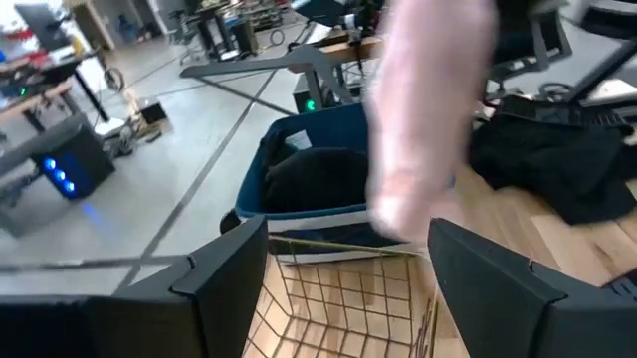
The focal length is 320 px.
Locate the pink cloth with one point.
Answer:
(428, 119)

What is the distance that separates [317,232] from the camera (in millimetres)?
398

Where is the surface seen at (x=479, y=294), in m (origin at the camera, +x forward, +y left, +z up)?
(0.079, -0.039, -0.028)

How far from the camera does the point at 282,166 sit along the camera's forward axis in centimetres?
41.1

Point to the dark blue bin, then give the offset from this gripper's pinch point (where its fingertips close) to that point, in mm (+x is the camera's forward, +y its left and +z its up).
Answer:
(318,179), offset (305, 13, 23)

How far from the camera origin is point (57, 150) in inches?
104.35

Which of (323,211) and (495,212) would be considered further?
(495,212)

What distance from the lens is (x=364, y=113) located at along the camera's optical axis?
2.015 ft

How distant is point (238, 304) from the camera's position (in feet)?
0.260

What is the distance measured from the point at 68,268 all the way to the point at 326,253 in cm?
242.3

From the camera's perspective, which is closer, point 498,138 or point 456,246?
point 456,246

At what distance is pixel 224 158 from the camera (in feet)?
9.560

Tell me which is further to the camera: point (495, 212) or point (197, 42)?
point (197, 42)

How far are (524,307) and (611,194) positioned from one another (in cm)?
52.9

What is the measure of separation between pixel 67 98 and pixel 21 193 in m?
1.025

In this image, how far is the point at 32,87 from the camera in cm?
298.5

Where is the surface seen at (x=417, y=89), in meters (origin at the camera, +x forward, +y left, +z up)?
(0.164, -0.049, 0.047)

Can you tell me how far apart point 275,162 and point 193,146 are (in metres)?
3.032

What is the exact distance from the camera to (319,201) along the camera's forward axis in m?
0.420
